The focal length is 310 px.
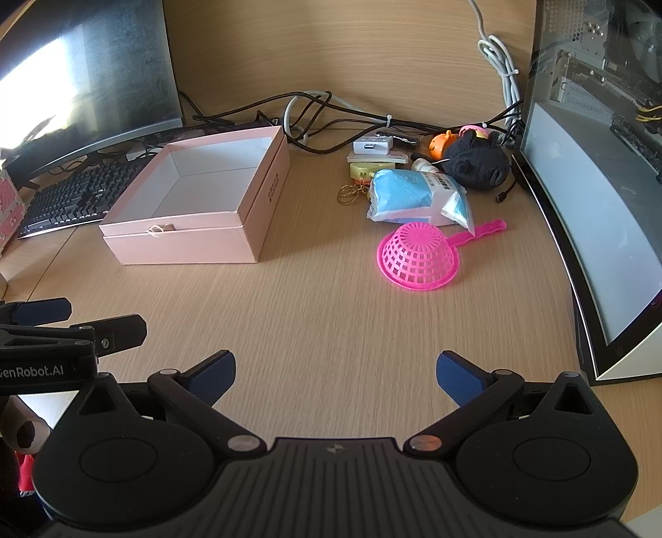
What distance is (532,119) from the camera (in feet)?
1.079

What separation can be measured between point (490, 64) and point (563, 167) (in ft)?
0.732

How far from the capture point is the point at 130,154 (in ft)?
1.649

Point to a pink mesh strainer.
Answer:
[418,257]

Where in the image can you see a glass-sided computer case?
(600, 166)

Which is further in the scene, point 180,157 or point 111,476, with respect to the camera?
point 180,157

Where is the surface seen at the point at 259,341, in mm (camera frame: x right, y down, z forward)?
(-68, 54, 260)

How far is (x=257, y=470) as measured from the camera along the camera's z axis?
1.85 inches

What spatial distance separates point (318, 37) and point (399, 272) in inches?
15.42

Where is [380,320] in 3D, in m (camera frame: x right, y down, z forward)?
(0.038, 0.035, 0.264)

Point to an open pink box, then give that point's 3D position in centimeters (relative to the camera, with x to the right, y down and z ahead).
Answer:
(199,244), at (-14.4, -3.6, 30.0)

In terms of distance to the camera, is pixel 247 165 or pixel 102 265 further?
pixel 247 165

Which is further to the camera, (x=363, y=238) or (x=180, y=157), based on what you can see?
(x=180, y=157)

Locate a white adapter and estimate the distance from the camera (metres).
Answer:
(372, 145), 0.378 metres

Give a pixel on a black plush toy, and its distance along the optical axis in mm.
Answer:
[478, 164], 325 mm

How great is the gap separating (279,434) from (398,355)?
0.371ft

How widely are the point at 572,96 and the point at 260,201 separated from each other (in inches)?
18.01

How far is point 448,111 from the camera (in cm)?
43.4

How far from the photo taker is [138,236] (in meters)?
0.288

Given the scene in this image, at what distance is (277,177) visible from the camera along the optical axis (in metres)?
0.366

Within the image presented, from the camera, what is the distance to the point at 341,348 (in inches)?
9.84

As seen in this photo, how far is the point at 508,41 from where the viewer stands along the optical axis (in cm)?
30.8
